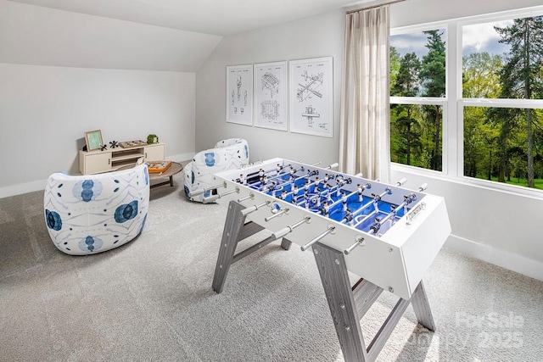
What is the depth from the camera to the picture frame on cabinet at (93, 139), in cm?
468.4
